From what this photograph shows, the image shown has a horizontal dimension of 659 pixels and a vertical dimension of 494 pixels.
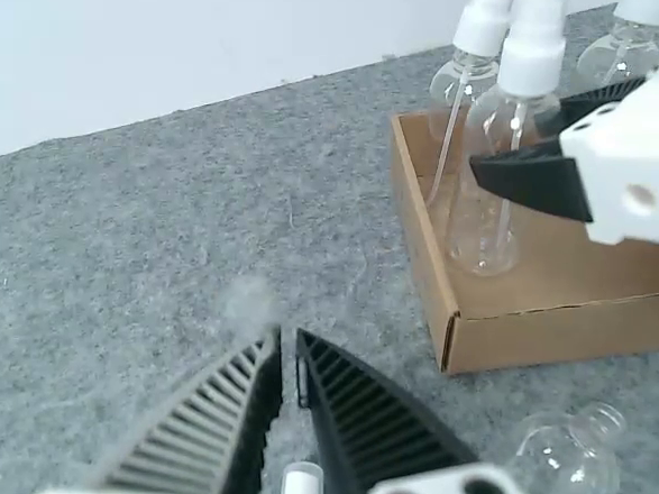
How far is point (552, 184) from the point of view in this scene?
0.174 m

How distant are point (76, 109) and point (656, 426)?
0.449m

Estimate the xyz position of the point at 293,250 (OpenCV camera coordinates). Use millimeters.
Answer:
(-23, 2, 318)

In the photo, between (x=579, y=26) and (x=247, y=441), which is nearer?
(x=247, y=441)

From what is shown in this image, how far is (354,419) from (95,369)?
222 millimetres

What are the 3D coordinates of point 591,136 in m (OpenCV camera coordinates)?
(0.080, -0.034, 0.156)

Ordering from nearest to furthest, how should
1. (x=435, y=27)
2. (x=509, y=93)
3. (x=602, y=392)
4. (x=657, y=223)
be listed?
1. (x=657, y=223)
2. (x=509, y=93)
3. (x=602, y=392)
4. (x=435, y=27)

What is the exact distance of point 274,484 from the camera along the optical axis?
223 millimetres

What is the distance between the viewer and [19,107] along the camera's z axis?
1.339ft

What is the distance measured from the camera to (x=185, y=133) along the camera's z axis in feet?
1.383

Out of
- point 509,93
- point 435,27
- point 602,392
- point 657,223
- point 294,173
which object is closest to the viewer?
point 657,223

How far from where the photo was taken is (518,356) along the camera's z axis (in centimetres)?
23.6

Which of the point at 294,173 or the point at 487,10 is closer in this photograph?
the point at 487,10

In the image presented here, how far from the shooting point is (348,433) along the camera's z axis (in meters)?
0.092

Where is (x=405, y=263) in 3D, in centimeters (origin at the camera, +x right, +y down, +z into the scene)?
(4.6, 1.0, 30.2)

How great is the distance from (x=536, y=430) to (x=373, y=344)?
0.086 meters

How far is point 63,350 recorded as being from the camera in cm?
28.4

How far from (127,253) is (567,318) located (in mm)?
262

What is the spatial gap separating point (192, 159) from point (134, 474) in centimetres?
34.1

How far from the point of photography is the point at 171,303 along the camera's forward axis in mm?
299

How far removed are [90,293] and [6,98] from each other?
201 mm

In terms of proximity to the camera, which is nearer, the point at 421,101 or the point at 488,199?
the point at 488,199

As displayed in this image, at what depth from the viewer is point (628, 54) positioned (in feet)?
0.840
